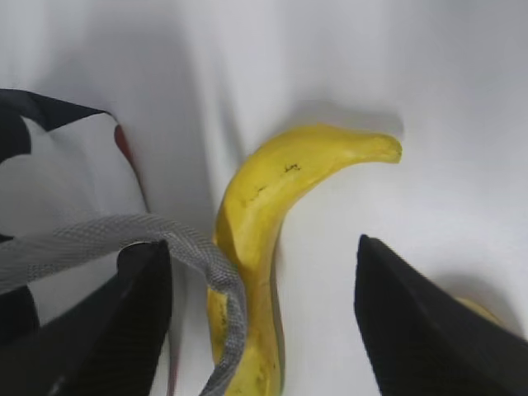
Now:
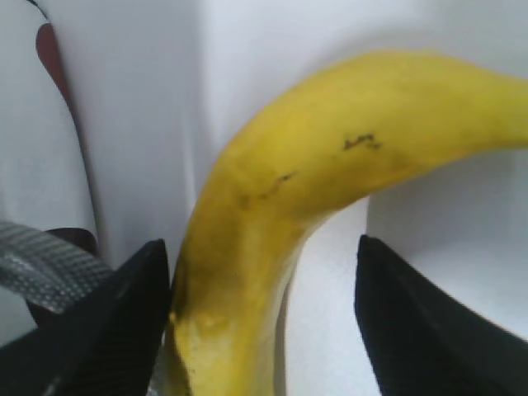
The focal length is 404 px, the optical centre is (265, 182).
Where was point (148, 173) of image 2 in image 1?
[183, 206]
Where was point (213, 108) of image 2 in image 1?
[219, 161]
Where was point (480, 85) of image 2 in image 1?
[339, 135]
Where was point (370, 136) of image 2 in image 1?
[296, 165]
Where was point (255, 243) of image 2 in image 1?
[248, 225]
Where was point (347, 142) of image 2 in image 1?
[286, 168]
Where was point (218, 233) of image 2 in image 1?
[229, 223]
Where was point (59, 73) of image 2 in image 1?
[124, 152]
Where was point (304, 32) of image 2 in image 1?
[264, 115]
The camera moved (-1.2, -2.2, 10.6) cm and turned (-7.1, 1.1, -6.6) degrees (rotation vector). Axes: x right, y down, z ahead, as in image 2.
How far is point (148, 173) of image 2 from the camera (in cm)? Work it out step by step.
In image 1: (183, 206)
Lens distortion: small
Corrected for the turn = (183, 206) rotated by (7.1, -1.1, 6.6) degrees = (175, 146)
Disparity in x = 175 − 148 = 27 px
Pixels from centre = 175 − 265 = -90 px
Depth = (focal length × move right − pixels from centre × move ahead) / disparity = (404 × (-1.2) − (-90) × 10.6) / 27 = (-484.8 − (-954)) / 27 = 469.2 / 27 = 17.4 cm
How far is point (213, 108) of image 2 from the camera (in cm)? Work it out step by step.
In image 1: (219, 161)
Lens distortion: small
Corrected for the turn = (219, 161) rotated by (7.1, -1.1, 6.6) degrees = (216, 104)
Disparity in y = 104 − 108 = -4 px, too small to triangulate
Estimated depth ≈ 15.6 cm
